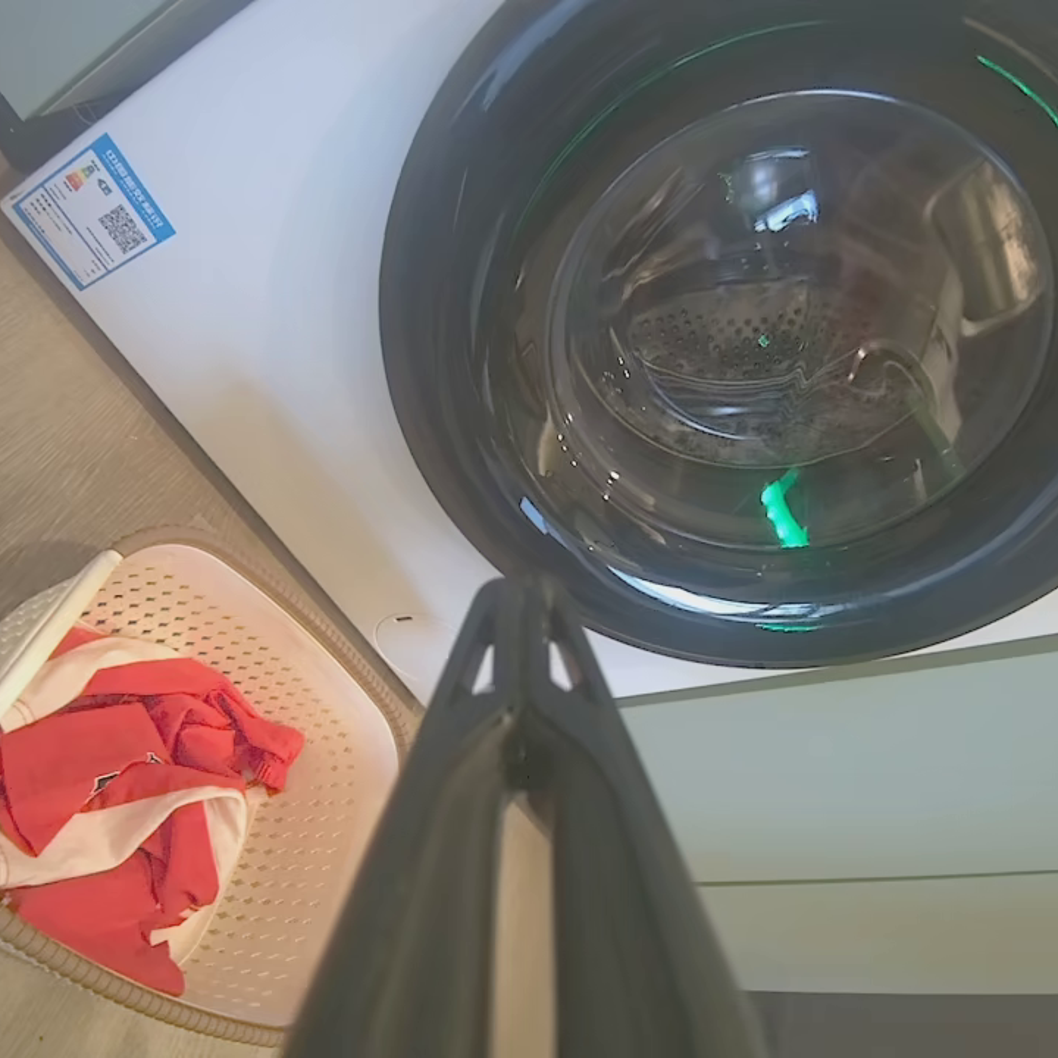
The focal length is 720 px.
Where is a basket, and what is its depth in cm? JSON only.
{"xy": [166, 589], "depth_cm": 47.0}
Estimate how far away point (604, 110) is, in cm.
36.3
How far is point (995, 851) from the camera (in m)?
0.80
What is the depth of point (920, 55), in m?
0.32
